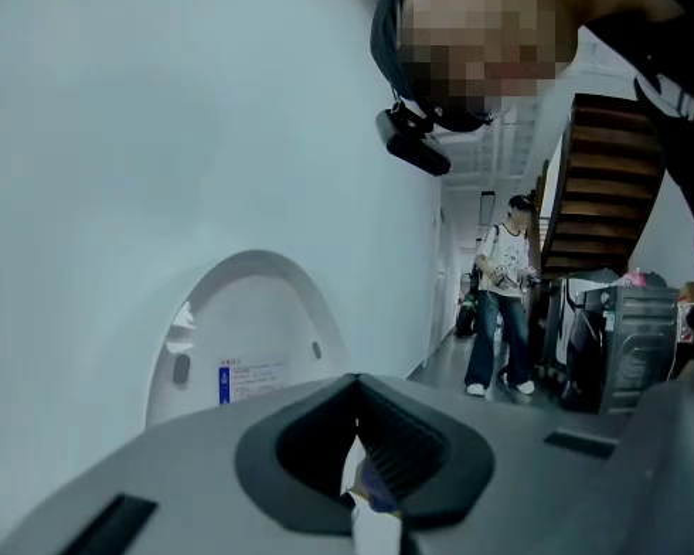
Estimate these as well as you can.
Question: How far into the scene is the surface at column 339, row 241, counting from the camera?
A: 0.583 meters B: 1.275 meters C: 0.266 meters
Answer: A

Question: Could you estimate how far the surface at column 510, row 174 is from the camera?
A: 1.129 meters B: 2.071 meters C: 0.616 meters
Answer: B

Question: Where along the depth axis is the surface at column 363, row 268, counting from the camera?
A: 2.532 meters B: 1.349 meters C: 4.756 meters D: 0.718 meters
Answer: D

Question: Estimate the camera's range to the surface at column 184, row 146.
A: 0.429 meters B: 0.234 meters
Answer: B

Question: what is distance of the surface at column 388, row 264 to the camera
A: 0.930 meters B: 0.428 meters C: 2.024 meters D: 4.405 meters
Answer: A

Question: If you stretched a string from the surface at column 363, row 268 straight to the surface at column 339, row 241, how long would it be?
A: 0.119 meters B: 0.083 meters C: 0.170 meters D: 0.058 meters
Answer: C

